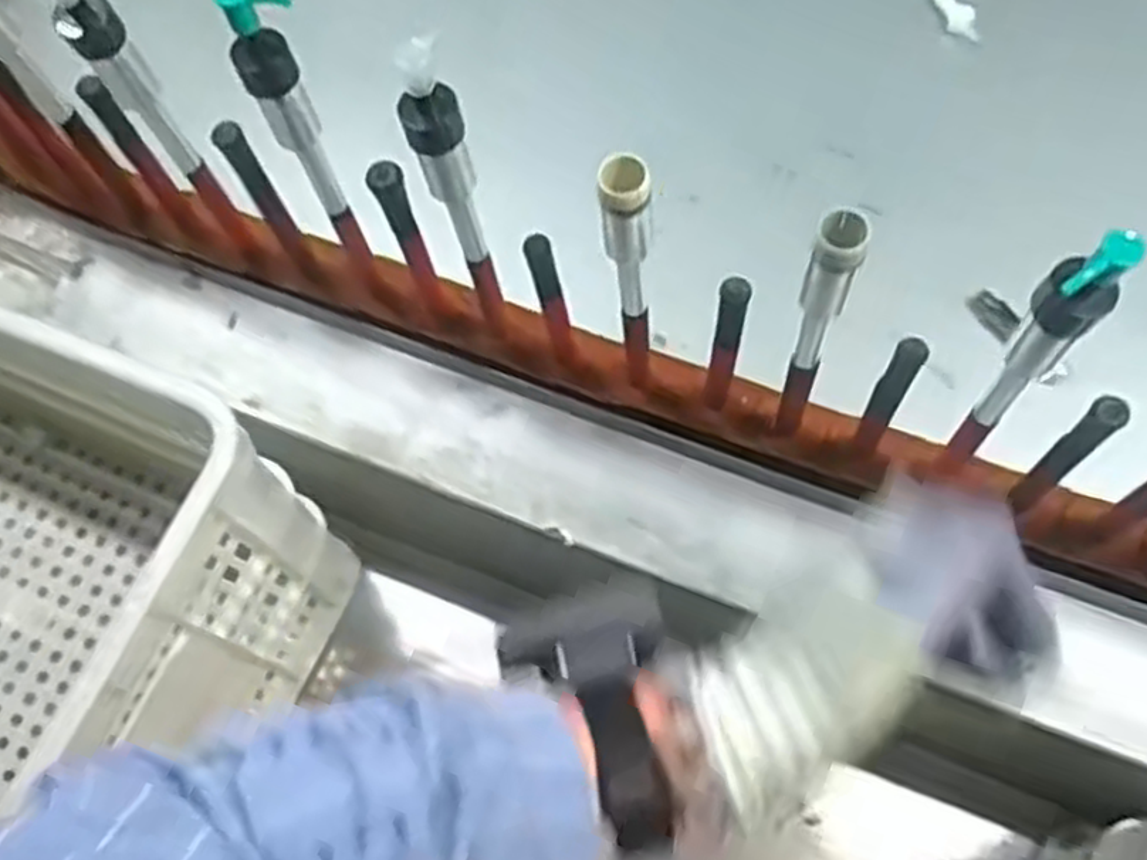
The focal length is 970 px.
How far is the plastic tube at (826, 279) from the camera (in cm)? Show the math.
Opposite edges: (850, 207), (806, 369)
Real span ≈ 8.8 cm
Span in pixels = sqrt((850 - 806)^2 + (369 - 207)^2) = 168 px
Distance from the camera = focal length * real span / span in pixels = 970 * 8.8 / 168 = 50.8 cm
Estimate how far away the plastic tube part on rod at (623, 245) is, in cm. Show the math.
Opposite edges: (623, 152), (623, 315)
Real span ≈ 8.8 cm
Span in pixels = 315 - 152 = 163 px
Distance from the camera = focal length * real span / span in pixels = 970 * 8.8 / 163 = 52.4 cm
